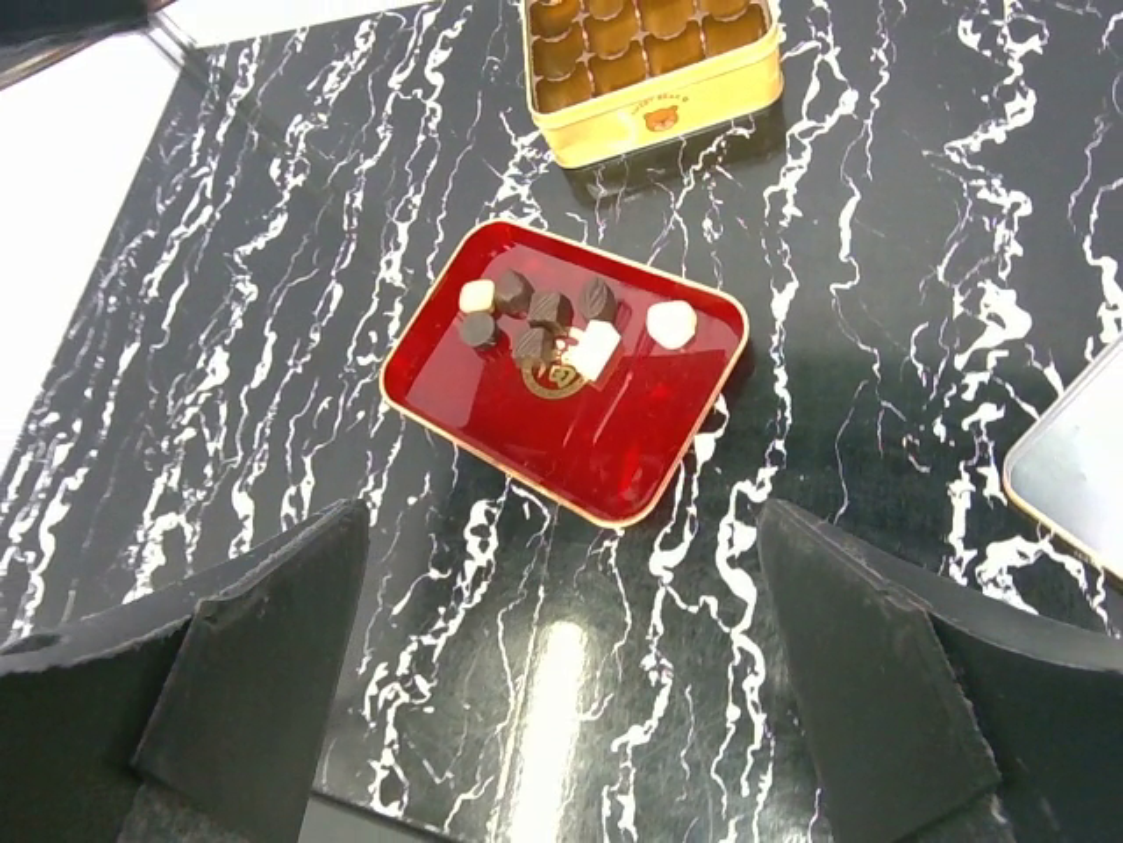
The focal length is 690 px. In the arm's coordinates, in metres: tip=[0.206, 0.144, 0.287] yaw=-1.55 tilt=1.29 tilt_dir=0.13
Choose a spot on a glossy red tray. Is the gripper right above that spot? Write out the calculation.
Glossy red tray: pixel (599, 446)
Spot straight below the gripper: (741, 638)
Offset right in the image ≈ -0.078 m
Offset up in the image ≈ 0.125 m
Image right, in the arm's axes = (cos(yaw), sin(yaw)) = (cos(-1.55), sin(-1.55)) = (0.021, -1.000)
Image up, in the arm's axes = (-sin(yaw), cos(yaw)) = (1.000, 0.021)
Move = offset right × image right + offset up × image up = -0.078 × (0.021, -1.000) + 0.125 × (1.000, 0.021) = (0.123, 0.081) m
Target = tip + move = (0.206, 0.144) + (0.123, 0.081) = (0.329, 0.225) m
Length of the move = √(0.123² + 0.081²) = 0.147 m
Lined up (within 0.02 m)? 0.147 ≥ 0.02, so no
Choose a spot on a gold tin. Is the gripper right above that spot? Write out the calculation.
Gold tin: pixel (723, 83)
Spot straight below the gripper: (741, 638)
Offset right in the image ≈ 0.034 m (as if seen from straight overhead; perspective puts the point's pixel left of the landing spot)
Offset up in the image ≈ 0.368 m
Image right, in the arm's axes = (cos(yaw), sin(yaw)) = (cos(-1.55), sin(-1.55)) = (0.021, -1.000)
Image up, in the arm's axes = (-sin(yaw), cos(yaw)) = (1.000, 0.021)
Move = offset right × image right + offset up × image up = 0.034 × (0.021, -1.000) + 0.368 × (1.000, 0.021) = (0.369, -0.026) m
Target = tip + move = (0.206, 0.144) + (0.369, -0.026) = (0.575, 0.118) m
Length of the move = √(0.369² + (-0.026)²) = 0.370 m
Lined up (within 0.02 m)? 0.370 ≥ 0.02, so no
